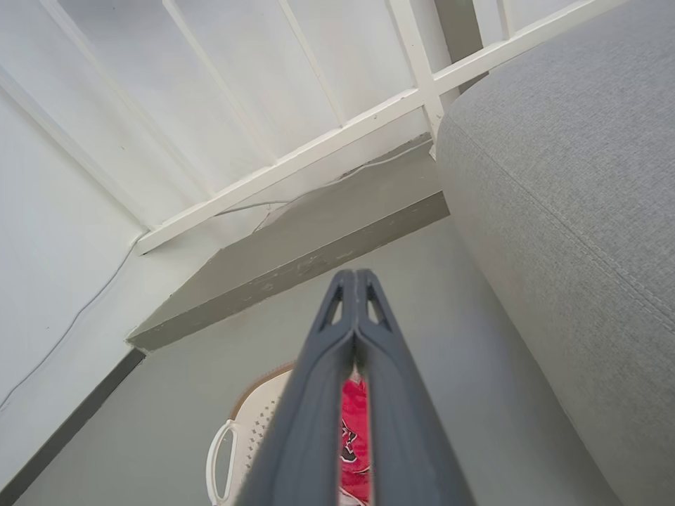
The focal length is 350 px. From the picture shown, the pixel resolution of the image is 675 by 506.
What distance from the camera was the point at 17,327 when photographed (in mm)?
782

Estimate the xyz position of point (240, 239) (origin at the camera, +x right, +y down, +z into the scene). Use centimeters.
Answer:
(-30.4, -4.2, 108.5)

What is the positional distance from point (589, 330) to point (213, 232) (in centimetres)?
102.1

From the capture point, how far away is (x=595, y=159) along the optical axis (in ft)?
0.823

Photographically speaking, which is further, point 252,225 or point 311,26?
point 252,225

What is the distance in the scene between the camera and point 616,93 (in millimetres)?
276

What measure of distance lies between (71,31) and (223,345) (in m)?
0.757

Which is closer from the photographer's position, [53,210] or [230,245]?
[53,210]

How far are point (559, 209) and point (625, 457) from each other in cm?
18.0

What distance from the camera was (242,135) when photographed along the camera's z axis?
1019 mm

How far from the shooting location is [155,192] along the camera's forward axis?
3.103 feet

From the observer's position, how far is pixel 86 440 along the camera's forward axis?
2.772 feet

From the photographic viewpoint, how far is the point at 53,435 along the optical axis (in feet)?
2.825

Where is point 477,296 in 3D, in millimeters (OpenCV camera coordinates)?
(249, 77, 607)

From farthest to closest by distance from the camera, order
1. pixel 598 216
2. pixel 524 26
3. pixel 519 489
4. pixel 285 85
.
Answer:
pixel 285 85 > pixel 524 26 > pixel 519 489 > pixel 598 216

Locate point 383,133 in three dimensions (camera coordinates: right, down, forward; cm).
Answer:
(13.5, -34.9, 100.4)

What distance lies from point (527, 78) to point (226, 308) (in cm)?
81.6

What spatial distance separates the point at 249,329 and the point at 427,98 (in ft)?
2.262

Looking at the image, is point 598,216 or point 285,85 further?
point 285,85

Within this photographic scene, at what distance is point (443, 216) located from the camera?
2.603 ft

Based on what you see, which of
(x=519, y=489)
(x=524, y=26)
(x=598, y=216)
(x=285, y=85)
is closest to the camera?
(x=598, y=216)

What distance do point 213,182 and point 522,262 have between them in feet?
3.130

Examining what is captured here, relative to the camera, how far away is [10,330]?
30.49 inches
